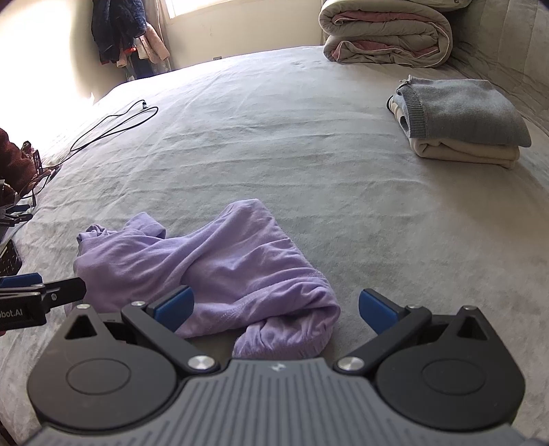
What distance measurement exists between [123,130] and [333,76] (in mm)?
621

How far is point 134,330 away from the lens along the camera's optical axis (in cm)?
7.2

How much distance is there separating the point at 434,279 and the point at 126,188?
0.439m

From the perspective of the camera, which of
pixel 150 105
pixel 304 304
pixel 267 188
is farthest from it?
pixel 150 105

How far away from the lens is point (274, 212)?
27.2cm

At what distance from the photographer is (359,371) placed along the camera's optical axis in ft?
0.175

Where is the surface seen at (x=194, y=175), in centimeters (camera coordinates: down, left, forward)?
(-7.7, 11.8, 35.4)

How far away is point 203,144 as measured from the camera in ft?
1.371

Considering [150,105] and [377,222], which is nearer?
[377,222]

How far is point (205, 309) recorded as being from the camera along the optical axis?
18.3cm

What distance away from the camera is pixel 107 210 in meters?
0.336

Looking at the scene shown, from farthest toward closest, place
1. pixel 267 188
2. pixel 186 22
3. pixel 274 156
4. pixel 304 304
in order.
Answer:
pixel 186 22
pixel 274 156
pixel 267 188
pixel 304 304

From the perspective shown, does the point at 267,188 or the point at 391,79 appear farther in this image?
the point at 391,79

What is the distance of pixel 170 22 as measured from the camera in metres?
1.735

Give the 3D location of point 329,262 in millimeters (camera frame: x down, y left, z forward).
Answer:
(30, -46, 218)

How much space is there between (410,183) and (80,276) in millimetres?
363

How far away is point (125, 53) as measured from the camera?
1620mm

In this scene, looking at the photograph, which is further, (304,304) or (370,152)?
(370,152)

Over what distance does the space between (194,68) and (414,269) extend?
4.626ft

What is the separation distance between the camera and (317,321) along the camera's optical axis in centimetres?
15.0

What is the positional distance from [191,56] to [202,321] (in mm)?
2680

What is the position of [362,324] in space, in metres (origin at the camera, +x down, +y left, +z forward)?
(0.072, -0.065, 0.174)

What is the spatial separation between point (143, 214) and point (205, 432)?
26.8 centimetres
